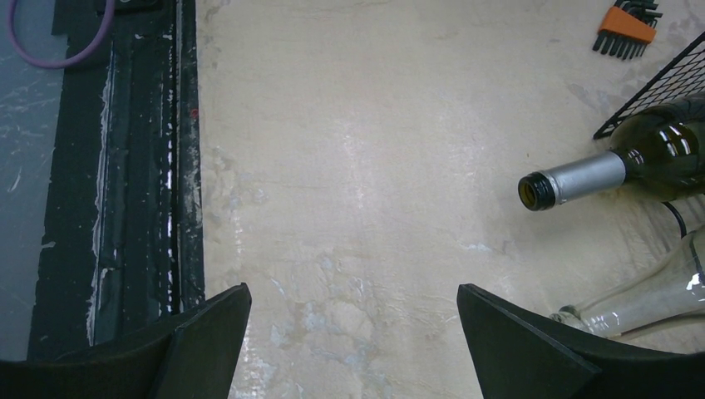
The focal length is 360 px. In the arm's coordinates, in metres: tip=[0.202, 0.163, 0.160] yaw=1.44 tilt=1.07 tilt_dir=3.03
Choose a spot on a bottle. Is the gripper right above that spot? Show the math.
Bottle: pixel (652, 161)
Where the gripper would land: (359, 310)
Error right in the picture ≈ 0.211 m
Error up in the picture ≈ 0.096 m
Picture right, in the arm's axes = (cos(yaw), sin(yaw)) = (cos(1.44), sin(1.44)) = (0.130, 0.991)
Picture up, in the arm's axes = (-sin(yaw), cos(yaw)) = (-0.991, 0.130)
Move = error right × picture right + error up × picture up = 0.211 × (0.130, 0.991) + 0.096 × (-0.991, 0.130) = (-0.068, 0.222) m
Target = tip + move = (0.202, 0.163) + (-0.068, 0.222) = (0.134, 0.385) m
Length of the move = √((-0.068)² + 0.222²) = 0.232 m
Lined up (within 0.02 m)? 0.232 ≥ 0.02, so no
